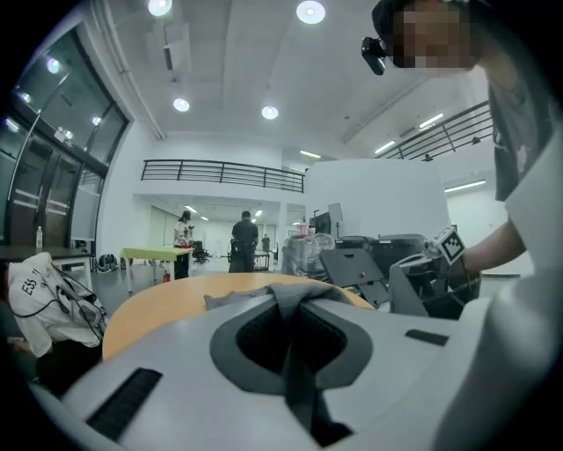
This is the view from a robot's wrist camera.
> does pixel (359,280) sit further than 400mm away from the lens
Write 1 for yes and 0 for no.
1
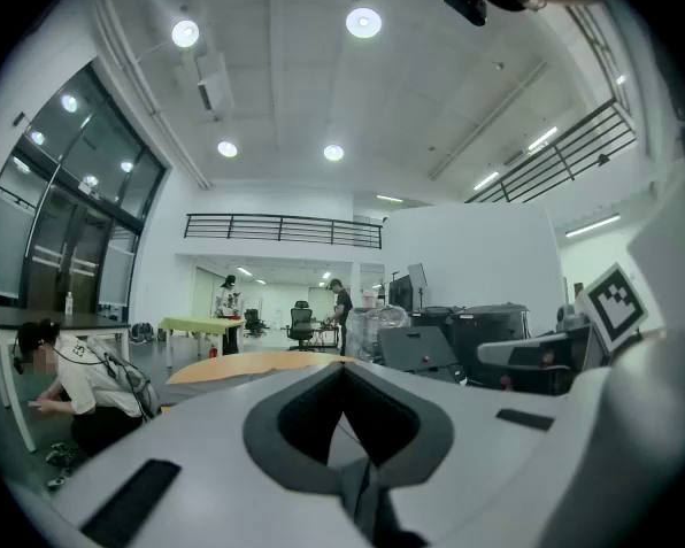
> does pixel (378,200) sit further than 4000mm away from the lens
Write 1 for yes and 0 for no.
1
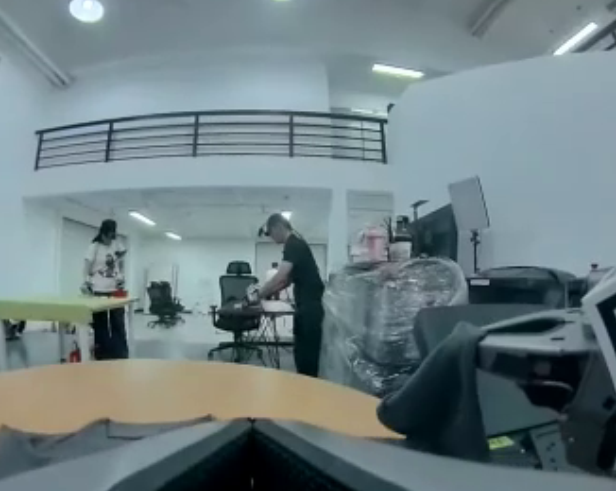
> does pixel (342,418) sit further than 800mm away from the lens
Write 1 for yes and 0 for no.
0
